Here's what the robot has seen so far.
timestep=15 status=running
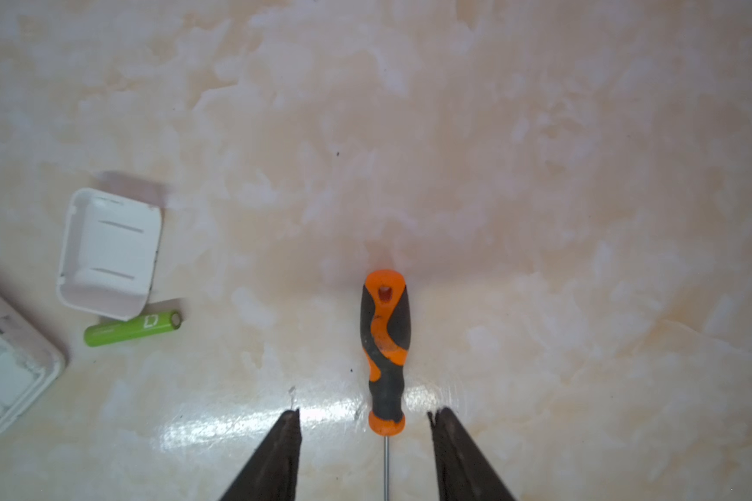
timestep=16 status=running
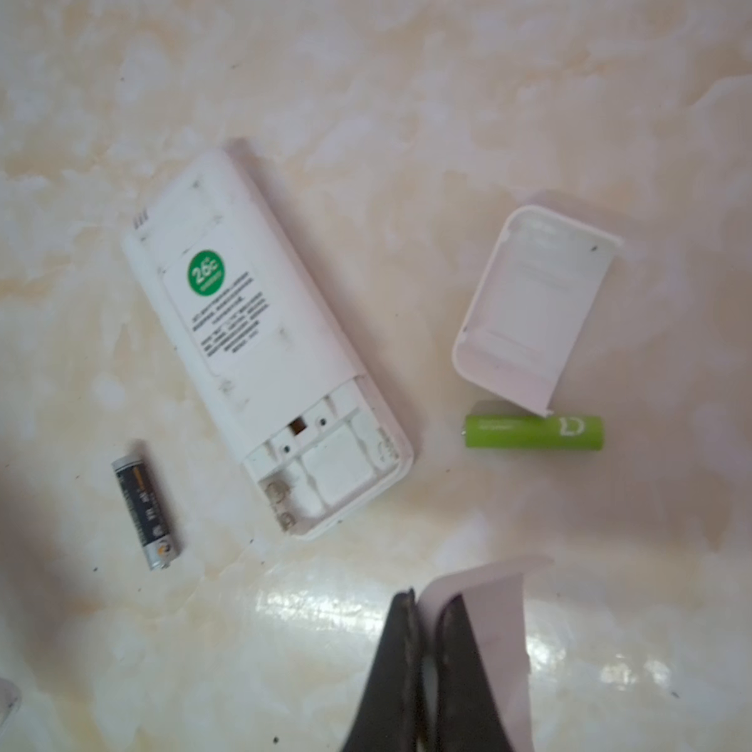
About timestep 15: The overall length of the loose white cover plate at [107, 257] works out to 5.6 cm.
